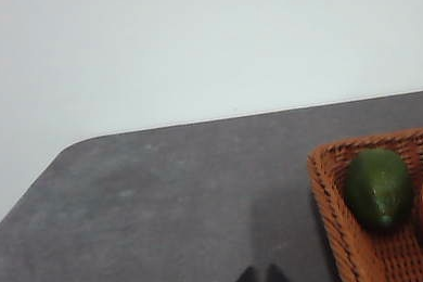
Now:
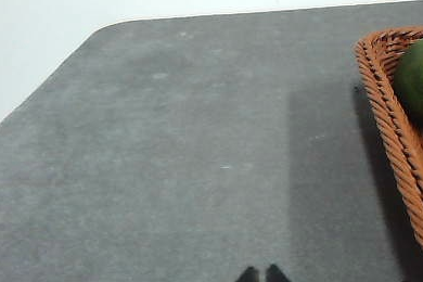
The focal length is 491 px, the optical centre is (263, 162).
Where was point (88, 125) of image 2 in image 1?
[56, 252]
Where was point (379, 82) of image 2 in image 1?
[328, 198]
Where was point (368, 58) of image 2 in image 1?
[318, 172]
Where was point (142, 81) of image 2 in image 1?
[110, 200]
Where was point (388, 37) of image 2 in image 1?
[336, 149]
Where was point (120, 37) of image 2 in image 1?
[88, 154]
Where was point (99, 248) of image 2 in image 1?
out of view
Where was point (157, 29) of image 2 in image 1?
[123, 143]
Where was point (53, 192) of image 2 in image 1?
out of view
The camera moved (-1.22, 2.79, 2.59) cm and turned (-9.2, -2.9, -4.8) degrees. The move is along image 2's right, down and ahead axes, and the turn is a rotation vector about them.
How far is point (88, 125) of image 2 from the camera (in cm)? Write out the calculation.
Match in image 1: (56, 252)
Lens distortion: small
Without the rotation = (56, 252) rotated by (9.2, 2.9, 4.8) degrees = (84, 155)
Shift in y = 155 − 125 = 30 px
Pixels from centre = 155 − 162 = -7 px
Depth = (focal length × move down − pixels from centre × move ahead) ÷ shift = (491 × 2.79 − (-7) × 2.59) ÷ 30 = (1369.89 − (-18.13)) ÷ 30 = 1388.02 ÷ 30 = 46.3 cm
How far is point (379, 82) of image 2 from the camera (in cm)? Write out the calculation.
Match in image 1: (328, 198)
Lens distortion: small
Without the rotation = (328, 198) rotated by (9.2, 2.9, 4.8) degrees = (354, 125)
Shift in y = 125 − 82 = 43 px
Pixels from centre = 125 − 162 = -37 px
Depth = (focal length × move down − pixels from centre × move ahead) ÷ shift = (491 × 2.79 − (-37) × 2.59) ÷ 43 = (1369.89 − (-95.83)) ÷ 43 = 1465.72 ÷ 43 = 34.1 cm
